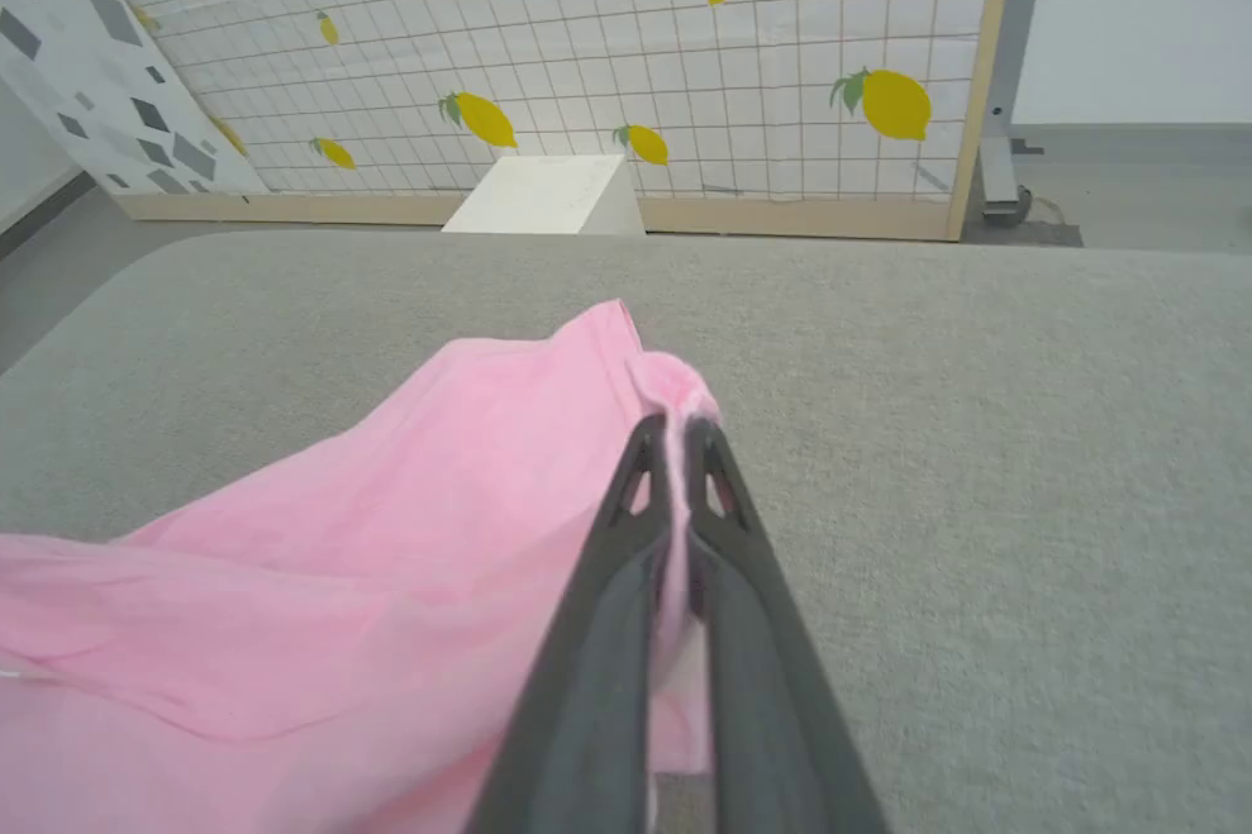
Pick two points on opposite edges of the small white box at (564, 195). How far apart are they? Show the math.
True size ≈ 25.1 cm
Opposite edges: (470, 195), (633, 195)
Size in the image = 633 - 470 = 163 px
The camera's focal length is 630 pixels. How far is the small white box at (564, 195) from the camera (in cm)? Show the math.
Depth = focal length × true size / size in the image = 630 × 25.1 / 163 = 97.0 cm
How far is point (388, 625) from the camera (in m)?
0.217
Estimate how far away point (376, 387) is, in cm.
35.8
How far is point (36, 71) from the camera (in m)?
1.165
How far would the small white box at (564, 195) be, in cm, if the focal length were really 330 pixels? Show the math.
Depth = focal length × true size / size in the image = 330 × 25.1 / 163 = 50.8 cm
